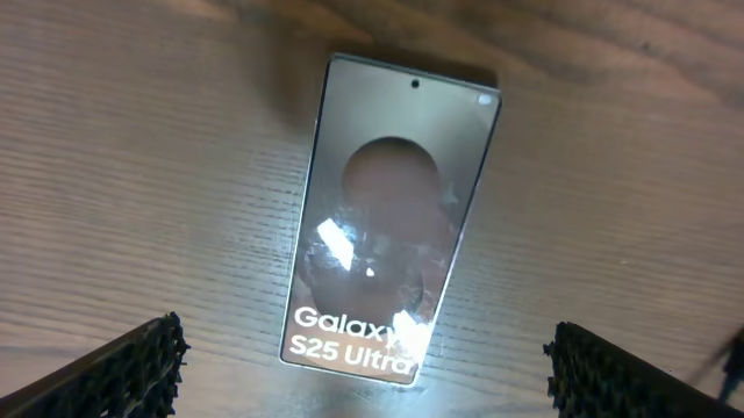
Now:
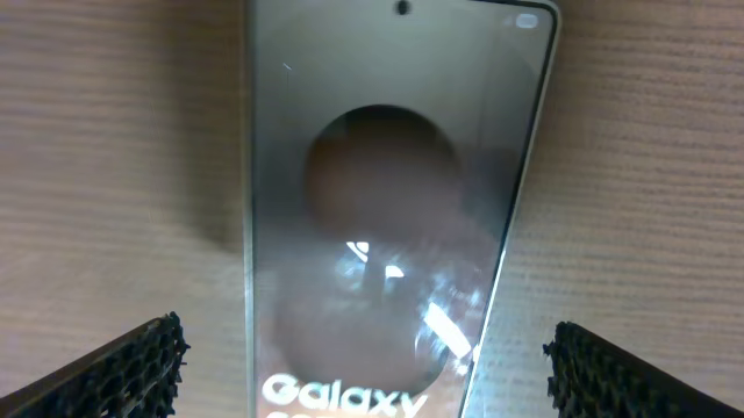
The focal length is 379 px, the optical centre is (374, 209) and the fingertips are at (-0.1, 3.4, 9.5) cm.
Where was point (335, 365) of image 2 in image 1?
[344, 303]
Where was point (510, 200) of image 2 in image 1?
[466, 204]
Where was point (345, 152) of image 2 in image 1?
[371, 161]
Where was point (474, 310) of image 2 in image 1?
[441, 271]
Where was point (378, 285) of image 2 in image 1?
[381, 249]
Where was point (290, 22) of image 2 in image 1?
[348, 84]
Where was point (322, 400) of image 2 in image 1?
[333, 326]
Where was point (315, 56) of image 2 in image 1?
[364, 107]
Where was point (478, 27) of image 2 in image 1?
[456, 100]
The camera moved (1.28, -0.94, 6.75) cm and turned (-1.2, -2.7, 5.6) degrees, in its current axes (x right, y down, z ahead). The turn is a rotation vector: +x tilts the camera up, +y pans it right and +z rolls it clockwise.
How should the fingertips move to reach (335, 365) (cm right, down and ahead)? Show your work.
Same point in image 1: (344, 303)
Lens distortion: small
With the camera's turn undone = (344, 303) rotated by (1.2, 2.7, -5.6) degrees = (371, 296)
Disparity in y = 296 − 365 = -69 px
Pixels from centre = 296 − 209 = 87 px
Depth = (focal length × move down − pixels from centre × move ahead) ÷ disparity = (379 × (-0.94) − 87 × 6.75) ÷ (-69) = (-356.26 − 587.25) ÷ (-69) = -943.51 ÷ (-69) = 13.7 cm
Right of the camera = (x − centre x) × depth ÷ focal length = (335 − 374) × 13.7 ÷ 379 = -1.4 cm
Down from the camera = (y − centre y) × depth ÷ focal length = (365 − 209) × 13.7 ÷ 379 = 5.6 cm
From the fingertips = (right, down, depth) − fingertips = (-1.4, 5.6, 13.7) − (-0.1, 3.4, 9.5) = (-1.3, 2.2, 4.2) cm
Would closing now pinch that exact spot? no
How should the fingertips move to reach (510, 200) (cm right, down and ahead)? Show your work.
Same point in image 1: (466, 204)
Lens distortion: small
With the camera's turn undone = (466, 204) rotated by (1.2, 2.7, -5.6) degrees = (484, 186)
Disparity in x = 484 − 510 = -26 px
Pixels from centre = 484 − 374 = 110 px
Depth = (focal length × move right − pixels from centre × move ahead) ÷ disparity = (379 × 1.28 − 110 × 6.75) ÷ (-26) = (485.12 − 742.5) ÷ (-26) = -257.38 ÷ (-26) = 9.9 cm
Right of the camera = (x − centre x) × depth ÷ focal length = (510 − 374) × 9.9 ÷ 379 = 3.6 cm
Down from the camera = (y − centre y) × depth ÷ focal length = (200 − 209) × 9.9 ÷ 379 = -0.2 cm
From the fingertips = (right, down, depth) − fingertips = (3.6, -0.2, 9.9) − (-0.1, 3.4, 9.5) = (3.7, -3.6, 0.4) cm
Would closing now pinch that exact spot? no
